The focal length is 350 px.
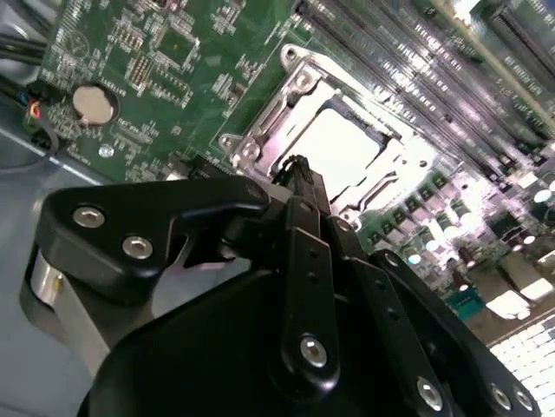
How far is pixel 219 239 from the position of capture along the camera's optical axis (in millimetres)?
111

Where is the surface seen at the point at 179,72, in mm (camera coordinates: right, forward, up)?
(-48, 170, 66)

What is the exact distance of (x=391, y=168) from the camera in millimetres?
190

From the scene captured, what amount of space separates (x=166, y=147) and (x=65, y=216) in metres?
0.126

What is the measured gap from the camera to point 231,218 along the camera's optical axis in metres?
0.110

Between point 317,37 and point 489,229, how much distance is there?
0.528 ft

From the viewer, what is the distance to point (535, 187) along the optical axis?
195mm

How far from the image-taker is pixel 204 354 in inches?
2.49

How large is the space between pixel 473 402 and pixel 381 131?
0.430 feet

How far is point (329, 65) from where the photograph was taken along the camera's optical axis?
0.537 ft

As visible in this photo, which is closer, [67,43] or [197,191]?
[197,191]

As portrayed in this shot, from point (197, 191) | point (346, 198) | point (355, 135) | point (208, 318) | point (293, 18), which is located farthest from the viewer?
point (346, 198)

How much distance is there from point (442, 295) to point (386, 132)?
0.471ft

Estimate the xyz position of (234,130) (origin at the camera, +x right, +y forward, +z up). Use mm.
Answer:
(-23, 186, 40)

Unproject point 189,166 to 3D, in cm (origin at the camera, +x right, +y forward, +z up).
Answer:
(-4.6, 18.3, 2.1)

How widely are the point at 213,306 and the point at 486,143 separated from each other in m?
0.175

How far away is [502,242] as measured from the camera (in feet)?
0.729

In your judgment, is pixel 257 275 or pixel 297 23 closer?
pixel 257 275

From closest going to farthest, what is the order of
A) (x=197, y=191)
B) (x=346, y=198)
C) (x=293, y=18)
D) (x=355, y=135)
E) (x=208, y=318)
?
(x=208, y=318), (x=197, y=191), (x=293, y=18), (x=355, y=135), (x=346, y=198)

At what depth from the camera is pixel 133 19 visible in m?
0.157

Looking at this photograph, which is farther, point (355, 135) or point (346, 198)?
point (346, 198)

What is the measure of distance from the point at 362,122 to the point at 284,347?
0.462 feet

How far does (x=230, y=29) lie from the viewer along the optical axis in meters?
0.159
